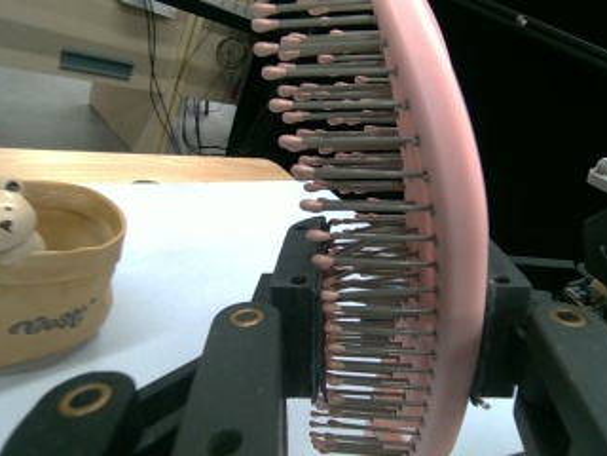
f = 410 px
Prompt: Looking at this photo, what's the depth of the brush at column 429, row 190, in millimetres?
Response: 72 millimetres

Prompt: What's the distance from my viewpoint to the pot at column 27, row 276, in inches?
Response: 8.0 inches

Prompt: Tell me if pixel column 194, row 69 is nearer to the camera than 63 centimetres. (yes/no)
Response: no

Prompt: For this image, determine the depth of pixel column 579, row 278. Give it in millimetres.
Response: 166 millimetres

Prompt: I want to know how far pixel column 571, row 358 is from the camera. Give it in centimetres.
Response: 5.9 centimetres

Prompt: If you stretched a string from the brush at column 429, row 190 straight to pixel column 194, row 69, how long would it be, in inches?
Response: 65.8 inches

